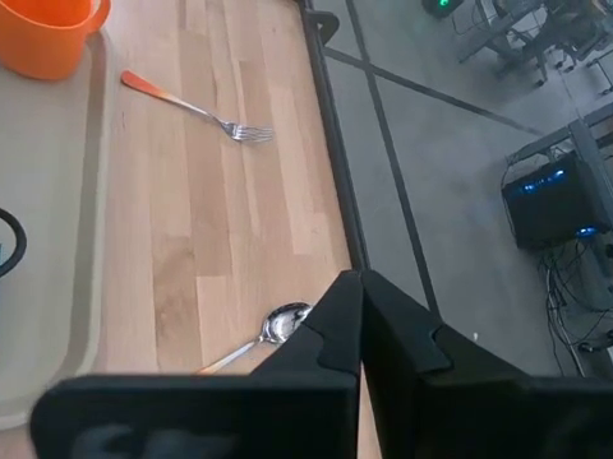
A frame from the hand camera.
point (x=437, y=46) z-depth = 3.00 m
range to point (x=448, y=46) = 3.12 m
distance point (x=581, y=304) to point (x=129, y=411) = 3.52 m
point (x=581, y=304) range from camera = 2.91 m
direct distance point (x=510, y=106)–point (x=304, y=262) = 3.45 m
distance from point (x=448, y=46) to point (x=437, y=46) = 0.18 m
